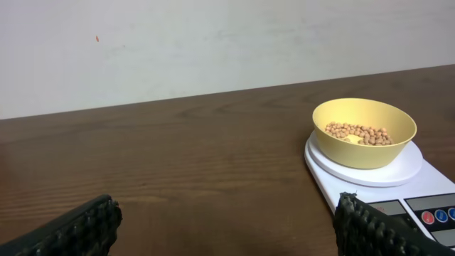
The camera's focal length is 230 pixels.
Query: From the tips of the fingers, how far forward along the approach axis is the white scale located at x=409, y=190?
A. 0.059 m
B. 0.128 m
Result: B. 0.128 m
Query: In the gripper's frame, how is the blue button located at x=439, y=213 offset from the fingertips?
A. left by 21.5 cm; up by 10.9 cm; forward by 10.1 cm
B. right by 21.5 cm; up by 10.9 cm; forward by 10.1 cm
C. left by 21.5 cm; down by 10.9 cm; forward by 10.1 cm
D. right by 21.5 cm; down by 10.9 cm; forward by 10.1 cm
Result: D. right by 21.5 cm; down by 10.9 cm; forward by 10.1 cm
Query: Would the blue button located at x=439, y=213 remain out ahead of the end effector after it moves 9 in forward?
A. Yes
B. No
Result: B. No
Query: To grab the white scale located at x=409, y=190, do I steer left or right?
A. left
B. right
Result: B. right
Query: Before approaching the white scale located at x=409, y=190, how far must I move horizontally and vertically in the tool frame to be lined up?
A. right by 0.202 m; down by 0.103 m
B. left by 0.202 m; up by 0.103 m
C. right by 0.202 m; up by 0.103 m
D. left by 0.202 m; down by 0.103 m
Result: A. right by 0.202 m; down by 0.103 m
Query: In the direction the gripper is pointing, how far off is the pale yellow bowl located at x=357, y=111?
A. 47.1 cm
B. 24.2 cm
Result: B. 24.2 cm
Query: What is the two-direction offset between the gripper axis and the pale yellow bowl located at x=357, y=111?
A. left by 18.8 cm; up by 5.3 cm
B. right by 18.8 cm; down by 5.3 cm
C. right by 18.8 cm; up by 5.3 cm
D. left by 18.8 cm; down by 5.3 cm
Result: B. right by 18.8 cm; down by 5.3 cm
